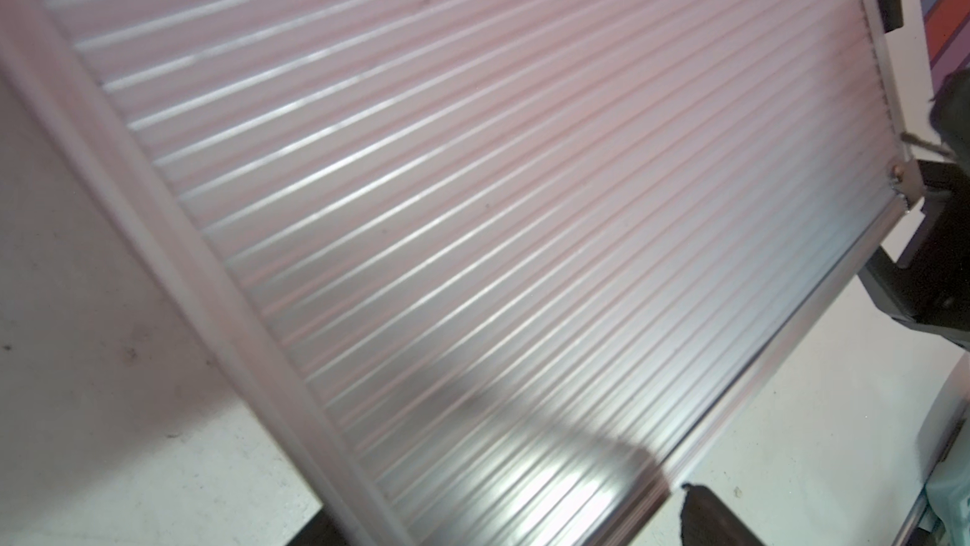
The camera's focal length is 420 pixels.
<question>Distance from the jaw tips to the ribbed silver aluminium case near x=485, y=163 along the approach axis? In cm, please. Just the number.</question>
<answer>1.7</answer>
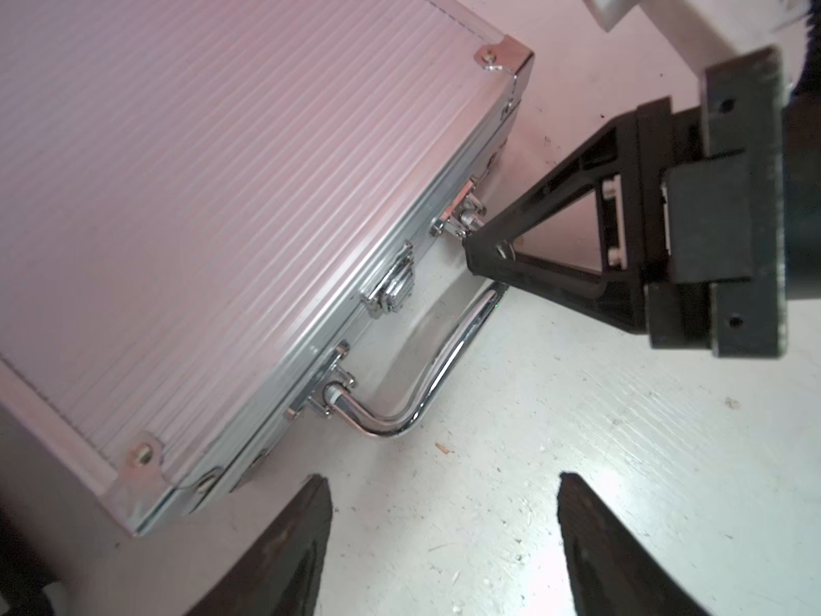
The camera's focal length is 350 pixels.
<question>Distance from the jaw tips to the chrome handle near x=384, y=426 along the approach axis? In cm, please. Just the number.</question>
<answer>5.2</answer>
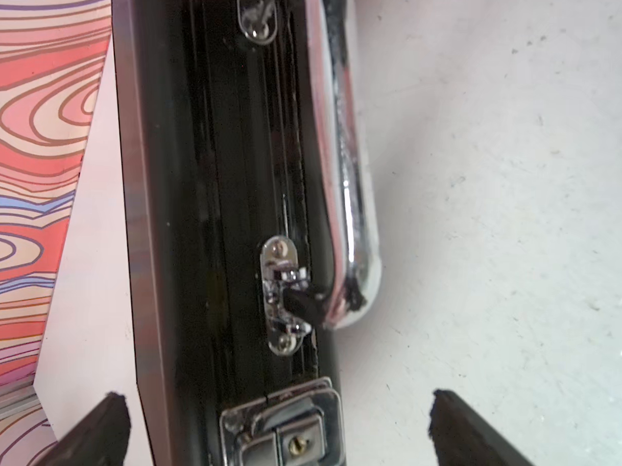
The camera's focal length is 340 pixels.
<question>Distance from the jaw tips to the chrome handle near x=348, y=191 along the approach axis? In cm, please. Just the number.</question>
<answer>0.8</answer>
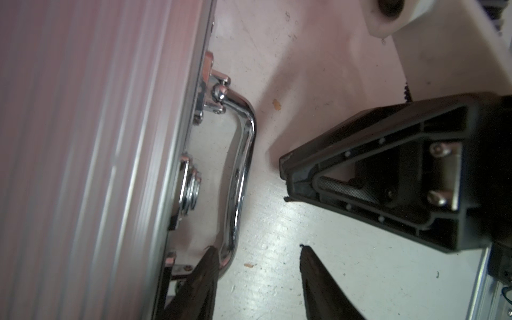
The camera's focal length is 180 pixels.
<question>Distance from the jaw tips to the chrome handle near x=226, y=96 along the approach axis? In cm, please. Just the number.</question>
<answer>5.6</answer>
